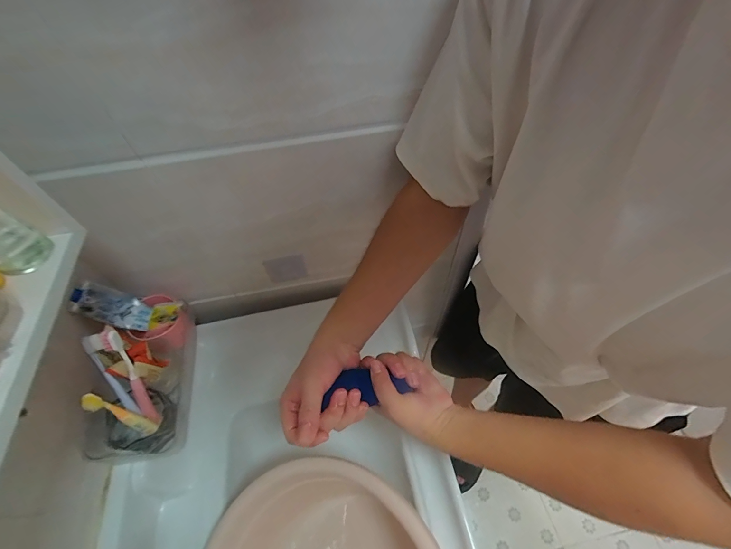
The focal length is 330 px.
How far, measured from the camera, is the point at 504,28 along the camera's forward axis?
23.5 centimetres

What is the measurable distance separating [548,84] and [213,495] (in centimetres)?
66.4

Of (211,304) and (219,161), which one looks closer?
(219,161)

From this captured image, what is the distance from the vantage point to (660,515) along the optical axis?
0.258 metres

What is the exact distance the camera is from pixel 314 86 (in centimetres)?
35.4

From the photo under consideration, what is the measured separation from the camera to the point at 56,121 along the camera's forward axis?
0.335 m

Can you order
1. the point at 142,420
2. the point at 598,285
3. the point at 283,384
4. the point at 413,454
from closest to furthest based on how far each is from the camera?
the point at 598,285
the point at 142,420
the point at 413,454
the point at 283,384

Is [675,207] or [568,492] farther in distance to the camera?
[568,492]

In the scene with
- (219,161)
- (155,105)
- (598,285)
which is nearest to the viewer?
(598,285)

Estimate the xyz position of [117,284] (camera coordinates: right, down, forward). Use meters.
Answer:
(-0.396, 0.016, 0.533)

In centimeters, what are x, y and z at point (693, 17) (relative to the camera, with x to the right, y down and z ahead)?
(16.2, -12.7, 16.5)

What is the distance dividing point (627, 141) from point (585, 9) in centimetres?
8.2

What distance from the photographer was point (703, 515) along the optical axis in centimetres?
24.5

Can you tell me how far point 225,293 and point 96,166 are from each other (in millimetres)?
291

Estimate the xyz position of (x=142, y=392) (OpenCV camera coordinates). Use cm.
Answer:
(-30.5, 16.0, 45.5)

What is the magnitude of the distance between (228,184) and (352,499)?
1.665ft

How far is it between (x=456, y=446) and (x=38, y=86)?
54.8 centimetres

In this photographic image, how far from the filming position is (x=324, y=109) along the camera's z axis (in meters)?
0.373

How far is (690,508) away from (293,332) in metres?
0.541

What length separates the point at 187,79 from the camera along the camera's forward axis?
323 mm

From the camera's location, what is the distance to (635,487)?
265mm

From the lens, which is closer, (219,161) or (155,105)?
(155,105)

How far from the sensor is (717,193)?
18.6 centimetres
